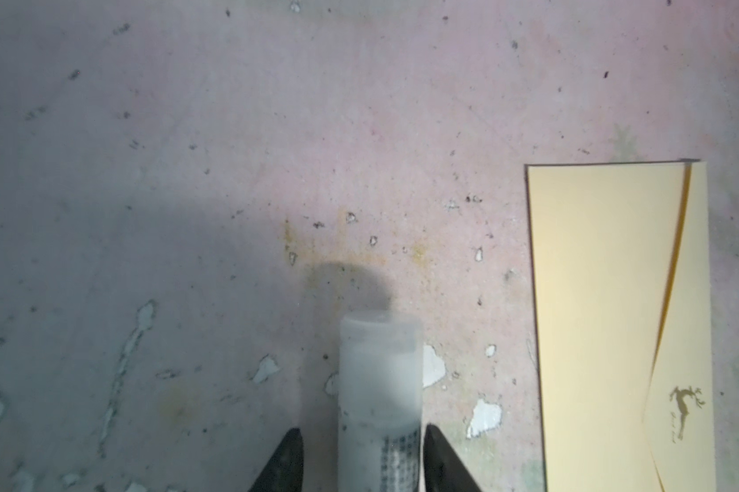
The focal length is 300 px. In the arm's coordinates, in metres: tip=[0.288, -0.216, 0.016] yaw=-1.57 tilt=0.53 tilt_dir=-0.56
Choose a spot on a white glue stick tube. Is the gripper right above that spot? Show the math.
White glue stick tube: pixel (379, 381)
Going straight down, the gripper lands at: (357, 440)
Error right in the picture ≈ 0.002 m
Error up in the picture ≈ 0.022 m
Picture right, in the arm's axes = (cos(yaw), sin(yaw)) = (cos(-1.57), sin(-1.57)) = (0.001, -1.000)
Picture up, in the arm's axes = (-sin(yaw), cos(yaw)) = (1.000, 0.001)
Move = error right · picture right + error up · picture up = 0.002 · (0.001, -1.000) + 0.022 · (1.000, 0.001) = (0.022, -0.002) m
New position = tip + move = (0.288, -0.216) + (0.022, -0.002) = (0.310, -0.218) m
Length of the move = √(0.022² + (-0.002)²) = 0.022 m
Lined up (within 0.02 m)? 0.022 ≥ 0.02, so no
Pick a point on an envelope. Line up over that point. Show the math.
Envelope: pixel (613, 322)
Going straight down, the gripper lands at: (357, 440)
Error right in the picture ≈ 0.123 m
Error up in the picture ≈ 0.027 m
Picture right, in the arm's axes = (cos(yaw), sin(yaw)) = (cos(-1.57), sin(-1.57)) = (0.001, -1.000)
Picture up, in the arm's axes = (-sin(yaw), cos(yaw)) = (1.000, 0.001)
Move = error right · picture right + error up · picture up = 0.123 · (0.001, -1.000) + 0.027 · (1.000, 0.001) = (0.027, -0.123) m
New position = tip + move = (0.288, -0.216) + (0.027, -0.123) = (0.315, -0.339) m
Length of the move = √(0.027² + (-0.123)²) = 0.126 m
Lined up before the move (within 0.02 m)? 0.126 ≥ 0.02, so no
